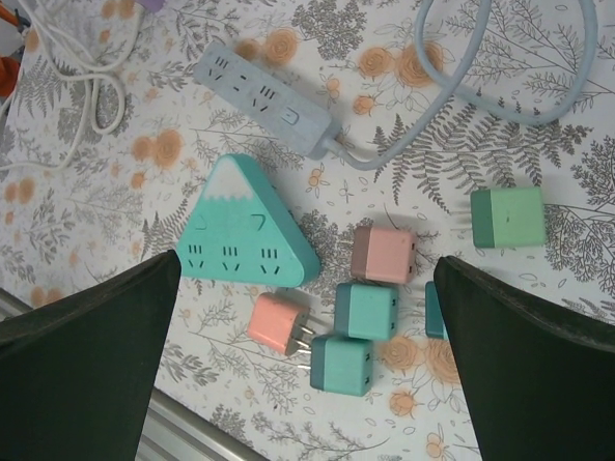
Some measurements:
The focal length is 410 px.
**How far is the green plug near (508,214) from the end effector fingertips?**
Around 0.186 metres to the green plug near (508,214).

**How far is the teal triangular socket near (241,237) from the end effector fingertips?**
Around 0.222 metres to the teal triangular socket near (241,237).

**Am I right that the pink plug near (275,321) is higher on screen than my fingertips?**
No.

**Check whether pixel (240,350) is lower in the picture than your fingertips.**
Yes.

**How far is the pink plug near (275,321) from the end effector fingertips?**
Around 0.215 metres to the pink plug near (275,321).

